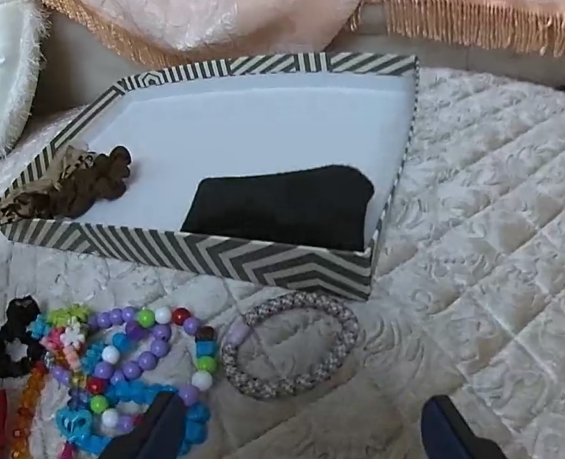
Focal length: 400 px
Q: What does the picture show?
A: A shallow box with a striped rim sits on a quilted cream cover, holding a dark folded item and brown scrunched fabric, with colourful beaded bracelets and a braided band in front of it.
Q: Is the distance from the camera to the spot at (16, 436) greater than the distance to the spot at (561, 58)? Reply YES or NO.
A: NO
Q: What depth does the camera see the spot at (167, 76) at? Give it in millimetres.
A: 398
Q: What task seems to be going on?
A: Sorting accessories, perhaps into a box
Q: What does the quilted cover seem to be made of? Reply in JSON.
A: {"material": "fabric"}
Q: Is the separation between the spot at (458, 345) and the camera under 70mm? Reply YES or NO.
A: NO
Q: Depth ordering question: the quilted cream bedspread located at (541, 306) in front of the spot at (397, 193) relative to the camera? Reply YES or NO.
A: YES
